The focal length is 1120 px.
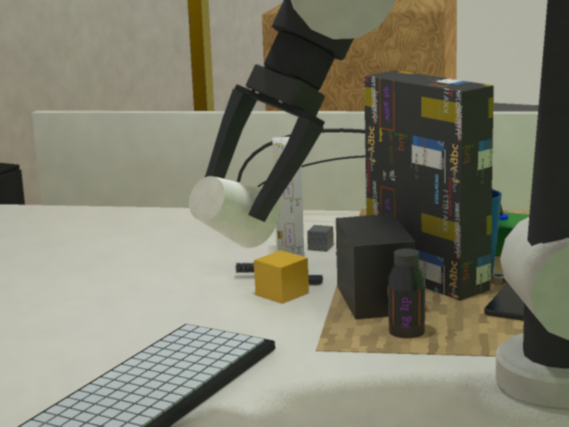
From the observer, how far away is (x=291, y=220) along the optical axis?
1581 mm

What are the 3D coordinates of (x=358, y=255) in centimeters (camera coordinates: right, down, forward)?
(9.3, 5.3, 139.9)

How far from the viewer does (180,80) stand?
526.9 cm

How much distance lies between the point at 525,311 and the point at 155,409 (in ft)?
1.334

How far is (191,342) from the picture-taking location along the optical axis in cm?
133.0

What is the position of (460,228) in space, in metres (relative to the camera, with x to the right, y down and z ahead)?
(0.227, 0.019, 1.445)

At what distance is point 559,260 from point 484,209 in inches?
13.56

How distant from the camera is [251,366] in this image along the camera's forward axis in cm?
129.7

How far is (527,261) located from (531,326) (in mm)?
78

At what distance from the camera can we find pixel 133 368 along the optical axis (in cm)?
126.4

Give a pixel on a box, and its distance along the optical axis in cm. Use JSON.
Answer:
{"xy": [434, 172], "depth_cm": 146.2}

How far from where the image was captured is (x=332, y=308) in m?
1.464

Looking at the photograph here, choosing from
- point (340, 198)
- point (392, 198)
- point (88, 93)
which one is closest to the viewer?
point (392, 198)

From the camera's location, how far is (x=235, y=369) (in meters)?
1.263

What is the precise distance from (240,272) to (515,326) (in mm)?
408

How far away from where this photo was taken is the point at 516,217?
1660mm

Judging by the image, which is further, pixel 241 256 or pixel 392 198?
pixel 241 256

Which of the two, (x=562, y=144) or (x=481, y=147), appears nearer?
(x=562, y=144)
